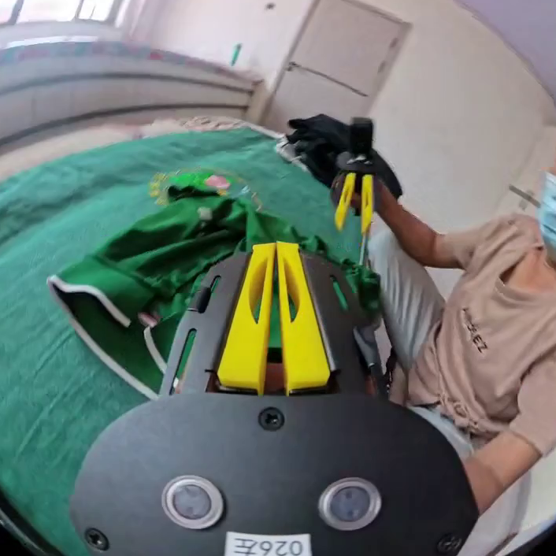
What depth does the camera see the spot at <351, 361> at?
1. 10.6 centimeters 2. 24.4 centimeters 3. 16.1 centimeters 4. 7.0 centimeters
4
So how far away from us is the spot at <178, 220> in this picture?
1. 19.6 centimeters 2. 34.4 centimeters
2
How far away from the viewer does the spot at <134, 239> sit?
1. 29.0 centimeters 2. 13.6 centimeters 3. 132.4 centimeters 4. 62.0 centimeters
1
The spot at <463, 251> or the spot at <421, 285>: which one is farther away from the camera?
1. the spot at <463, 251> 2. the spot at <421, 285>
2
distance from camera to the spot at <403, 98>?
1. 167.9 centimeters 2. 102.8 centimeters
1
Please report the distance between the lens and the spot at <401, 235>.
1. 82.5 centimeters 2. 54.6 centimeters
2
